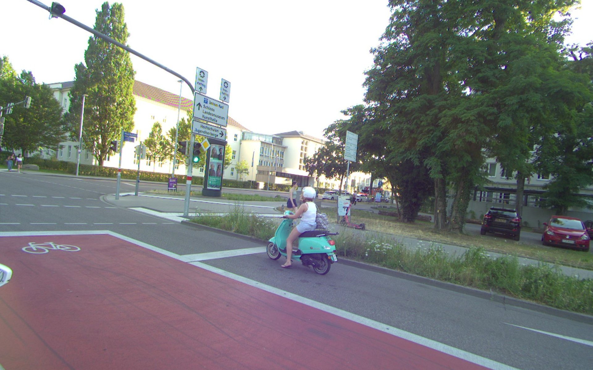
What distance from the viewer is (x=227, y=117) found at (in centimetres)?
1363

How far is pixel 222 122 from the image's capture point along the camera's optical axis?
13429 mm

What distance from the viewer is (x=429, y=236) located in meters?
12.1

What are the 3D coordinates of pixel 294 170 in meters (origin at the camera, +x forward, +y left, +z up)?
(66.48, 0.77, 4.92)

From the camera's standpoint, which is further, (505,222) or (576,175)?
(576,175)

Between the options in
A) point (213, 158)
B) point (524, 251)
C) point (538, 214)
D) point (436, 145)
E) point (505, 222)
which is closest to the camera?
point (524, 251)

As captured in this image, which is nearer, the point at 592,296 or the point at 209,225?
the point at 592,296

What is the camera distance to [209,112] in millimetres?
12713

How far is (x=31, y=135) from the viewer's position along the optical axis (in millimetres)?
34852

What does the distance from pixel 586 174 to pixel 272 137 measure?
205ft

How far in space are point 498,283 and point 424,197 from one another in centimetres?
1407

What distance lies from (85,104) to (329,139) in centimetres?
3013

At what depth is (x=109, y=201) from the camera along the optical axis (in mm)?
15342

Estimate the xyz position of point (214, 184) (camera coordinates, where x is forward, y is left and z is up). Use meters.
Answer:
(24.10, 6.59, 0.66)

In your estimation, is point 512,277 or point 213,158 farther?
point 213,158

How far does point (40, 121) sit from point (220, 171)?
2894cm

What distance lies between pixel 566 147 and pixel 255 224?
3065 centimetres

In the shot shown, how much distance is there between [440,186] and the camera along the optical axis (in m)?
16.0

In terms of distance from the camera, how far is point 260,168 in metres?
67.2

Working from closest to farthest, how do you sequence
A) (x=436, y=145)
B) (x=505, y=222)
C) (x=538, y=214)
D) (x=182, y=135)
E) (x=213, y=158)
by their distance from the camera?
(x=436, y=145), (x=505, y=222), (x=213, y=158), (x=538, y=214), (x=182, y=135)

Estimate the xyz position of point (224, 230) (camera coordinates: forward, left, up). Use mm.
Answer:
(9898, 2383, -1166)

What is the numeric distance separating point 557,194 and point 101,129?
5042 cm

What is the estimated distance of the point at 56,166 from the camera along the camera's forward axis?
3632 cm
